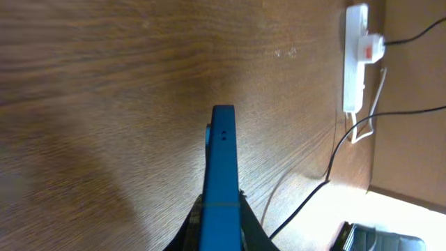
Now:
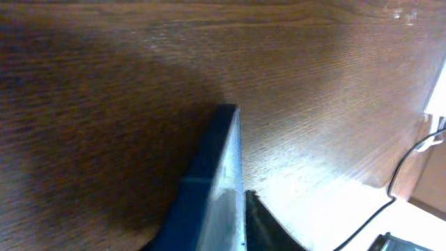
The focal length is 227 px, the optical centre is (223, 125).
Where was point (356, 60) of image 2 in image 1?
[254, 86]
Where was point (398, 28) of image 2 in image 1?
[283, 61]
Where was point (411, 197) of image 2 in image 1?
[370, 186]
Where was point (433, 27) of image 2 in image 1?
[317, 54]
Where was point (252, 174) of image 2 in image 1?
[194, 167]
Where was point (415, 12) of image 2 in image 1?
[294, 49]
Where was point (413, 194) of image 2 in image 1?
[371, 183]
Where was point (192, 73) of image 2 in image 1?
[142, 111]
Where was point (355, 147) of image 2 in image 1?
[278, 144]
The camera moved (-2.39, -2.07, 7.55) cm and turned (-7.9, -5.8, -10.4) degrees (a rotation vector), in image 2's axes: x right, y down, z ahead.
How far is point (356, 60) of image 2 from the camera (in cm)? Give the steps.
Same point in image 1: (254, 86)
Lens distortion: small
Corrected for the turn = (254, 86) rotated by (7.9, 5.8, 10.4) degrees = (289, 61)
Disparity in x = 289 - 356 = -67 px
Pixels from centre = 289 - 223 = 66 px
Depth = (focal length * move right - pixels from centre * move ahead) / disparity = (227 * (-2.39) - 66 * 7.55) / (-67) = (-542.53 - 498.3) / (-67) = -1040.83 / (-67) = 15.5 cm
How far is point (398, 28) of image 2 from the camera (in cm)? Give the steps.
Same point in image 1: (283, 61)
Lens distortion: small
Corrected for the turn = (283, 61) rotated by (7.9, 5.8, 10.4) degrees = (326, 38)
Disparity in x = 326 - 398 = -72 px
Pixels from centre = 326 - 223 = 103 px
Depth = (focal length * move right - pixels from centre * move ahead) / disparity = (227 * (-2.39) - 103 * 7.55) / (-72) = (-542.53 - 777.65) / (-72) = -1320.18 / (-72) = 18.3 cm
